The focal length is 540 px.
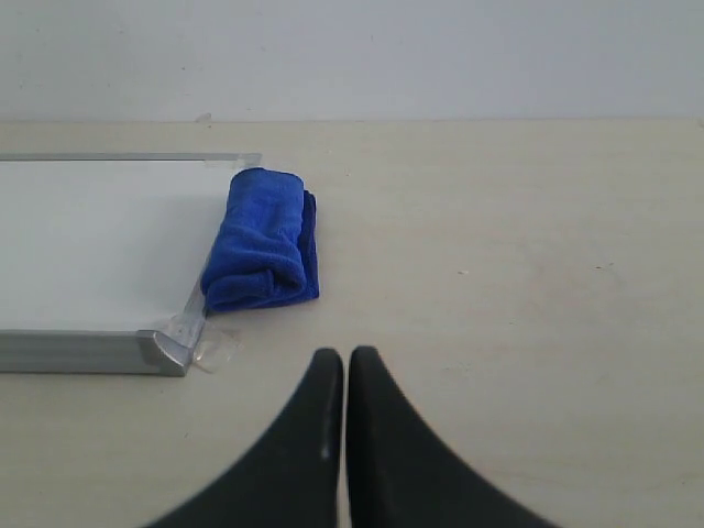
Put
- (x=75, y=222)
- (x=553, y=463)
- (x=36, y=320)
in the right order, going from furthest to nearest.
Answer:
(x=75, y=222)
(x=36, y=320)
(x=553, y=463)

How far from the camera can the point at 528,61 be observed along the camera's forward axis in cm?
60.6

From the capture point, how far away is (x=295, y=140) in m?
0.624

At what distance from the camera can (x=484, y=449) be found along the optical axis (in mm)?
297

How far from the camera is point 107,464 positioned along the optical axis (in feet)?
0.968

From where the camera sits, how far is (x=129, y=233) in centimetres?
47.1

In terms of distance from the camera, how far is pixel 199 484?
28.5 centimetres

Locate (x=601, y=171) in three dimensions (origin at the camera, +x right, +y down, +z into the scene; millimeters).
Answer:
(249, -70, 542)

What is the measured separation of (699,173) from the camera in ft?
1.753

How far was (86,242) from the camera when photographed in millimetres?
461

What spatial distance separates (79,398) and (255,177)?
22.6 cm

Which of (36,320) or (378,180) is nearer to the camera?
(36,320)

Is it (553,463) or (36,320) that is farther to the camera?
(36,320)

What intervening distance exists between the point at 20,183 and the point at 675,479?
59.5cm

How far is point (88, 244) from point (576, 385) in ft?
1.273

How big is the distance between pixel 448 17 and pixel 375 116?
0.136 metres

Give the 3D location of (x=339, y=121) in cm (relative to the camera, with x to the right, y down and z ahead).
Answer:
(-1.4, -14.7, 66.3)

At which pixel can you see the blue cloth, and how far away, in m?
[262, 241], 0.402 m
